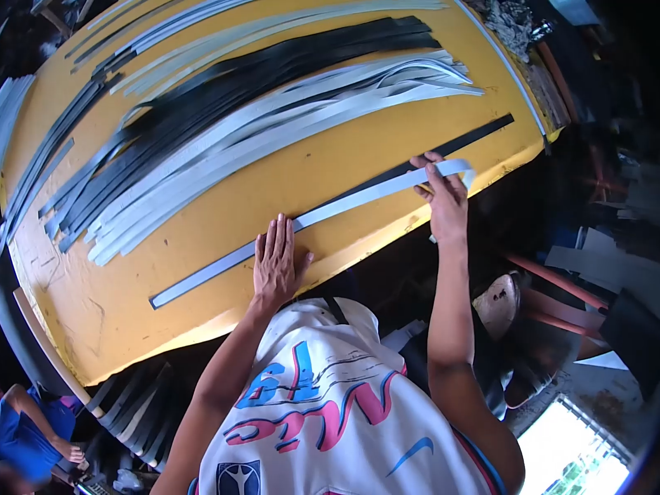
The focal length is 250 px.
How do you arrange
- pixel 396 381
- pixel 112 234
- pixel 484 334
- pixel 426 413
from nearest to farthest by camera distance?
1. pixel 426 413
2. pixel 396 381
3. pixel 112 234
4. pixel 484 334

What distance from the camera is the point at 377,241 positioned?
1.914 feet

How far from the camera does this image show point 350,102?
0.48 m

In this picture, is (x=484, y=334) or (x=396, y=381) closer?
(x=396, y=381)

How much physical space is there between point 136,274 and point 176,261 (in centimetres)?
11.4

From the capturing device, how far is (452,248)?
1.207 ft

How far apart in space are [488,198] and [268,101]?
1.48 meters

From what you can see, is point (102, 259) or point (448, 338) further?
point (102, 259)

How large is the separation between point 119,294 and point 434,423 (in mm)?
664

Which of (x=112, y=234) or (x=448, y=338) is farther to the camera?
(x=112, y=234)

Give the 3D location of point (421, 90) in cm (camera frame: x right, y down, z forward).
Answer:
(24.2, -39.8, 52.7)

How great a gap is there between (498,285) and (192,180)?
1281 millimetres

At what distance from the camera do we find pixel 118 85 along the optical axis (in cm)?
38.0

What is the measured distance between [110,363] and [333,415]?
65.3 cm

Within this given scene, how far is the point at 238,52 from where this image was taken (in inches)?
17.12

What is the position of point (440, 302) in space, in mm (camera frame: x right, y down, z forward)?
(189, 89, 393)

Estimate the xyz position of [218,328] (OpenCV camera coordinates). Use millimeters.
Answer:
(-252, 185, 519)

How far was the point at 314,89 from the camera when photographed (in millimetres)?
469

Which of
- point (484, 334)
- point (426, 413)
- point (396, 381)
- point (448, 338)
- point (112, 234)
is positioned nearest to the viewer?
point (426, 413)

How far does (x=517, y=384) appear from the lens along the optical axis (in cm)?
88.4

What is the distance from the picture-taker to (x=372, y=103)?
49.2 cm

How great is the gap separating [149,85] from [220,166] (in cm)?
32.4

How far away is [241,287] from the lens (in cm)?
51.0
